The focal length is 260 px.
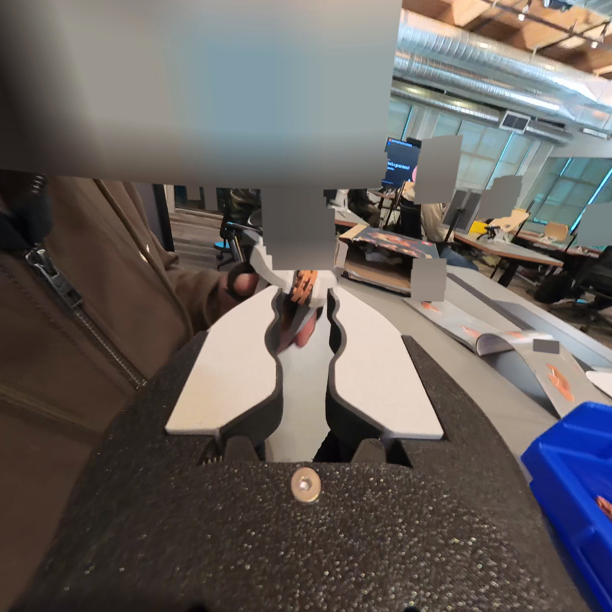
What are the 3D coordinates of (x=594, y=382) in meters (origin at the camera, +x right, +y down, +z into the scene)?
(0.480, 0.126, 0.426)

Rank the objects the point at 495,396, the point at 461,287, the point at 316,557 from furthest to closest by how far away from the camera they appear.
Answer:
the point at 461,287, the point at 495,396, the point at 316,557

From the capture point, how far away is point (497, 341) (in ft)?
1.455

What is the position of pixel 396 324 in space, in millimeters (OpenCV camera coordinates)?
(168, 34, 478)

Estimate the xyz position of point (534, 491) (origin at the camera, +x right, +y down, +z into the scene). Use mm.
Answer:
(210, 170, 236)

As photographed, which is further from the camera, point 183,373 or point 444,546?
point 183,373

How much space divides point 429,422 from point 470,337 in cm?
48.2

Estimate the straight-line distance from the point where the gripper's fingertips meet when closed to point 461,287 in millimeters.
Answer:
757

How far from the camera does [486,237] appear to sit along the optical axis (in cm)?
256.9

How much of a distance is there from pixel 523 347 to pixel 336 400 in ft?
1.473

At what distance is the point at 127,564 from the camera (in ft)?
0.131

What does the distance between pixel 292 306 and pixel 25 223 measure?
0.509 feet

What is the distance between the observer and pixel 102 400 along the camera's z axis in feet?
0.481

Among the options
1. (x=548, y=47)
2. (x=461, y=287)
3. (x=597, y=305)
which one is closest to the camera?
(x=461, y=287)

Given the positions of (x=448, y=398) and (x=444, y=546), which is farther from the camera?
(x=448, y=398)

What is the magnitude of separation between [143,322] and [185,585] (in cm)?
19.6

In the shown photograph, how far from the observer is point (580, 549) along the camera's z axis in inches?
7.06

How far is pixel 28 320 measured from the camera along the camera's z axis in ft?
0.405

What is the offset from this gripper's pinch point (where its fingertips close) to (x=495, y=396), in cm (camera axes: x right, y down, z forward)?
(26.1, 13.3, 20.8)

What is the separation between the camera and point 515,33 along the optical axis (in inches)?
154.67

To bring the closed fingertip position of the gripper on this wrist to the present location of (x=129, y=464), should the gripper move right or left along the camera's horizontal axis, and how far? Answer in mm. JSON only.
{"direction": "left", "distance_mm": 38}

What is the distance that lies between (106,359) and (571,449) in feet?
1.226

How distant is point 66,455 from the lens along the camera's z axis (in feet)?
0.387

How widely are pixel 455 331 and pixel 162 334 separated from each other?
0.483m

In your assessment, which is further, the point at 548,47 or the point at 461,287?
the point at 548,47

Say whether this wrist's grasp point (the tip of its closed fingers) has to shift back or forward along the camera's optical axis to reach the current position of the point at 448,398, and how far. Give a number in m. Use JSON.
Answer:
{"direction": "back", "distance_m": 0.072}

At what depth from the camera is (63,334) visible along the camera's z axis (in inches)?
5.44
